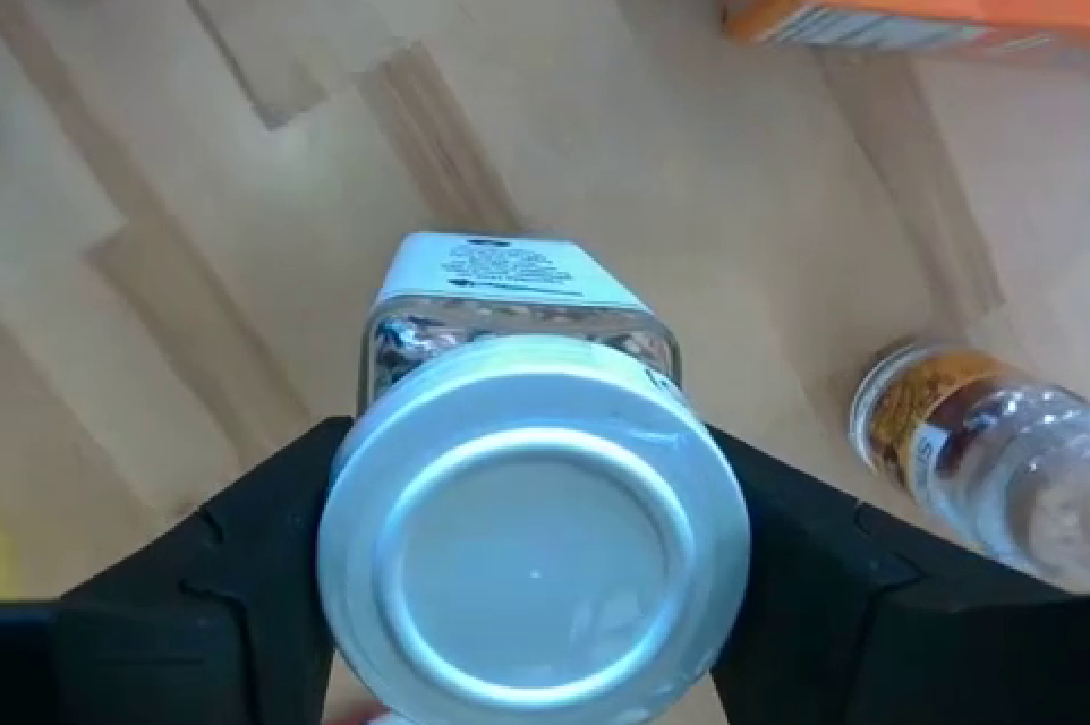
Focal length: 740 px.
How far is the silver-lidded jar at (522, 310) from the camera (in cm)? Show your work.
True size: about 3.9 cm
Edge pixels: (368, 323), (641, 301)
Size in the image = sqrt((641 - 368)^2 + (323 - 301)^2) = 274 px
Distance from the camera = focal length * true size / size in the image = 740 * 3.9 / 274 = 10.5 cm
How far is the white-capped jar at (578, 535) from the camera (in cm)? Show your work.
True size: about 4.5 cm
Edge pixels: (320, 535), (748, 535)
Size in the image = 748 - 320 = 428 px
Distance from the camera = focal length * true size / size in the image = 740 * 4.5 / 428 = 7.8 cm
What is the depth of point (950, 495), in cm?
16.1
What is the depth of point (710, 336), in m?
0.19
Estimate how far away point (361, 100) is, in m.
0.18
